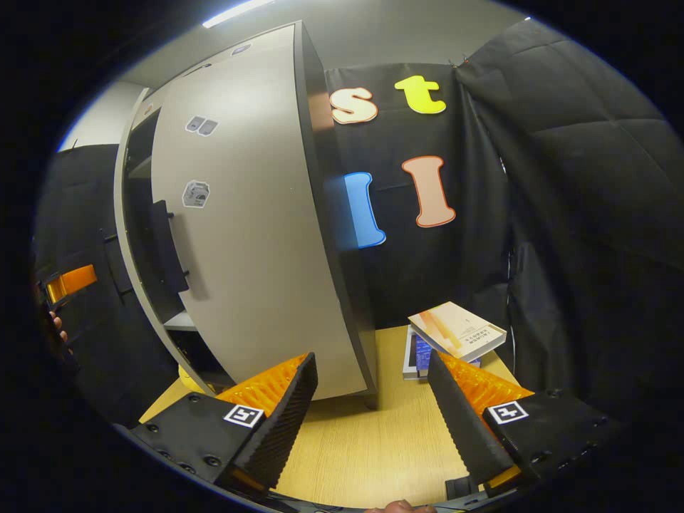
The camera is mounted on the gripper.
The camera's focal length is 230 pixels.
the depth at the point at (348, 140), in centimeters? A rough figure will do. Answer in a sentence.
From where the picture was taken, the point at (348, 140) is about 74 cm away.

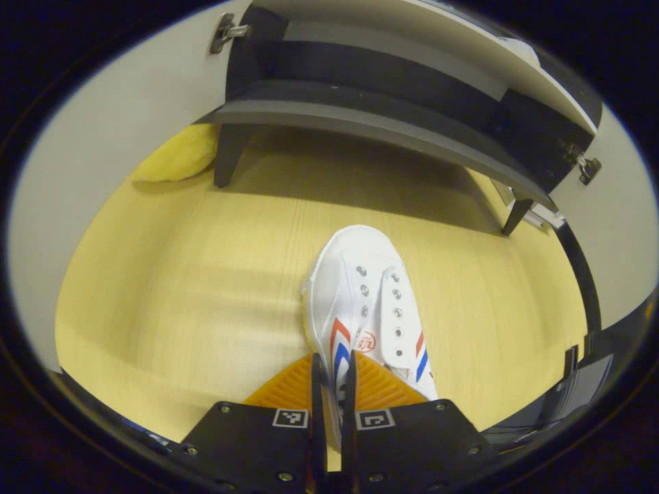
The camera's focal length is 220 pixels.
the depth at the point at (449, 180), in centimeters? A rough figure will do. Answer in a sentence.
From where the picture was taken, the point at (449, 180) is about 36 cm away.

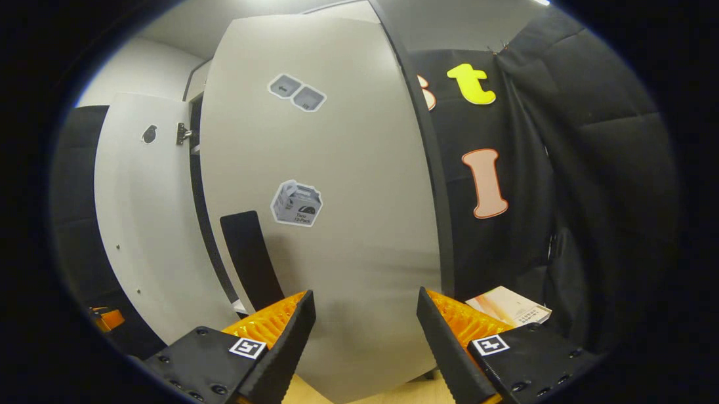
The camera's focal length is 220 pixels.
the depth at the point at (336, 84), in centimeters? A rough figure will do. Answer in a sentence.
From where the picture was taken, the point at (336, 84) is about 23 cm away.

